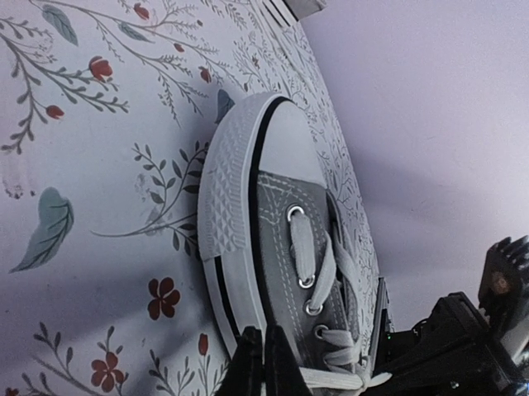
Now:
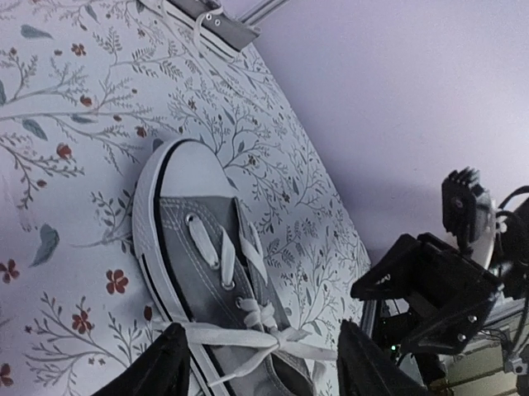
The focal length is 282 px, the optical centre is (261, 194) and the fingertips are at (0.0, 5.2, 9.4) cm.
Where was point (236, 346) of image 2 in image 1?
[324, 387]
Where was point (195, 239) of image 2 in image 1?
[296, 244]
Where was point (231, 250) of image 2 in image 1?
[332, 266]
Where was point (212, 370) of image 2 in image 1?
out of view
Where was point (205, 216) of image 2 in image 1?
[311, 212]
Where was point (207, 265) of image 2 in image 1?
[296, 280]
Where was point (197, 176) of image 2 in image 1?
[301, 153]
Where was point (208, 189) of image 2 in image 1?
[313, 172]
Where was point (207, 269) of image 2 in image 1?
[295, 285]
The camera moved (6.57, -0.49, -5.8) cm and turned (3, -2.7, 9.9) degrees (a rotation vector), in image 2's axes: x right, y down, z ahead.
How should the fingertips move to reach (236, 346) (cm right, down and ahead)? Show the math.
In image 1: (324, 387)
Lens distortion: too large to triangulate
Estimated depth ≈ 16.1 cm
Right of the camera ≈ -1.6 cm
Down from the camera ≈ 9.7 cm
Offset = (right, down, depth) − fingertips = (-1.6, 9.7, 16.1) − (0.0, 5.2, 9.4) = (-1.6, 4.5, 6.7) cm
If I closed now, would that point be between the fingertips? no
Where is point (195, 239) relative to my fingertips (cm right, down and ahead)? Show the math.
In image 1: (296, 244)
Lens distortion: small
Corrected for the turn = (296, 244) rotated by (-3, 2.7, -9.9) degrees = (319, 252)
Shift in x = 319 − 195 = 124 px
Pixels from centre = 319 − 261 = 58 px
Depth = (focal length × move right − pixels from centre × move ahead) ÷ shift = (282 × 6.57 − 58 × (-5.8)) ÷ 124 = (1852.74 − (-336.4)) ÷ 124 = 2189.14 ÷ 124 = 17.7 cm
Right of the camera ≈ -4.3 cm
Down from the camera ≈ 2.9 cm
Offset = (right, down, depth) − fingertips = (-4.3, 2.9, 17.7) − (0.0, 5.2, 9.4) = (-4.3, -2.3, 8.3) cm
If I closed now, would that point be between the fingertips? no
